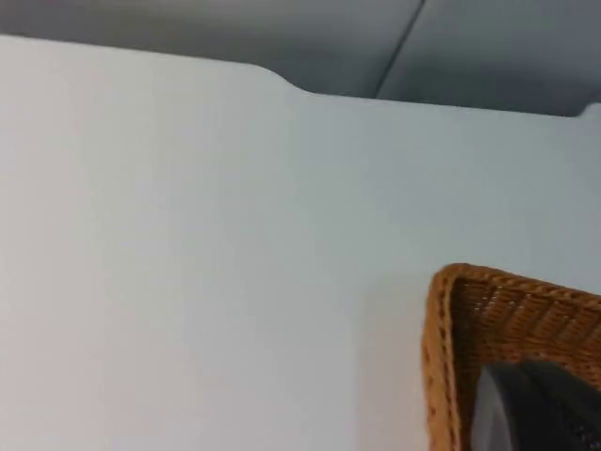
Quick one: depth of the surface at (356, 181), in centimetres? 54.5 centimetres.
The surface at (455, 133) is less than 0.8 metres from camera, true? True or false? True.
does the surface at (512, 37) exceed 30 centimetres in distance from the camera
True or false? True.
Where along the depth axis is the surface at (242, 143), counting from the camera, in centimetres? 53.6 centimetres.
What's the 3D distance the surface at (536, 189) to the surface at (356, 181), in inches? 7.8 inches.
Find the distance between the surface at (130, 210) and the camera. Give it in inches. 18.3 inches.
